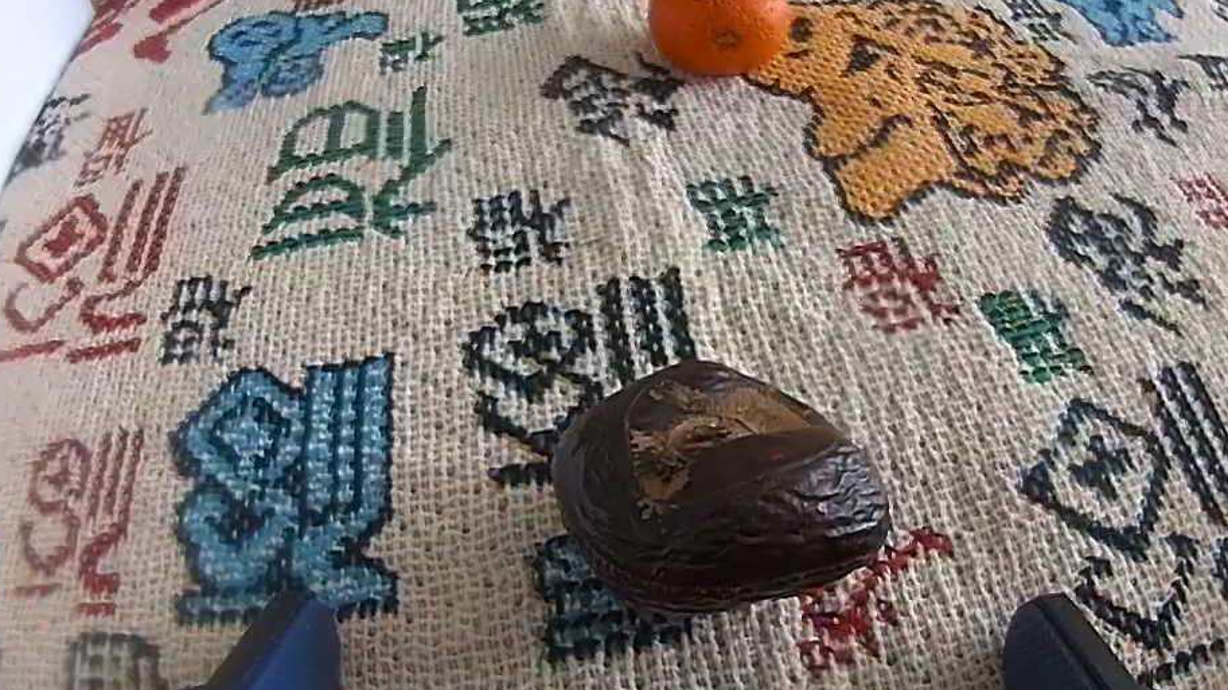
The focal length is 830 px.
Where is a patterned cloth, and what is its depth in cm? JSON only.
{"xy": [540, 182], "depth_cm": 17.0}
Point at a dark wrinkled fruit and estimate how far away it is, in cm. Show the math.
Location: (721, 484)
Edges: (580, 550), (843, 433)
Size in pixels = √((843 − 580)² + (550 − 433)²) = 288 px
True size ≈ 3.6 cm
Distance from the camera = focal length × true size / size in pixels = 830 × 3.6 / 288 = 10.4 cm
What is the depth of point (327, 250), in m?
0.16
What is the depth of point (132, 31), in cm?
23.3
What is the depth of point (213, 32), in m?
0.22
